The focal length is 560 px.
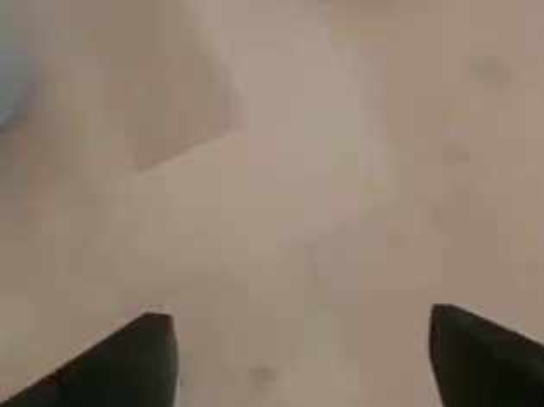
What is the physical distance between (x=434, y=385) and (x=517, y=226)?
0.069 m

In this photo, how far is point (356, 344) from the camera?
0.697ft

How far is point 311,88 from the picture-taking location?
0.221 meters

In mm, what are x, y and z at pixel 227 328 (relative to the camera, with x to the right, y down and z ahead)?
(-17, 48, 211)

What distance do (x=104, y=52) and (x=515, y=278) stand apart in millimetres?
181

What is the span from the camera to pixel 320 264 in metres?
0.215

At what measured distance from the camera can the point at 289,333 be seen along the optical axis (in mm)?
212

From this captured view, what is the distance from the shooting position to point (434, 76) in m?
0.223

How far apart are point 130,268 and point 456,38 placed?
0.155m

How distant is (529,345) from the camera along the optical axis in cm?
8.6

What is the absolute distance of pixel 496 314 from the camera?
0.216 meters

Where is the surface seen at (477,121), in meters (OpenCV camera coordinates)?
(0.080, -0.032, 0.223)

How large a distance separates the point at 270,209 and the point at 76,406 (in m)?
0.155

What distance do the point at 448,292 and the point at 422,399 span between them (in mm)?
42

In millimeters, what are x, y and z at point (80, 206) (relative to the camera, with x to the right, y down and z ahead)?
(-74, 1, 212)

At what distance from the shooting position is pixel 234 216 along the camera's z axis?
0.215m

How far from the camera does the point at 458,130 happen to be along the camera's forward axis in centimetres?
22.2

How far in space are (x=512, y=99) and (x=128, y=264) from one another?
0.162 metres
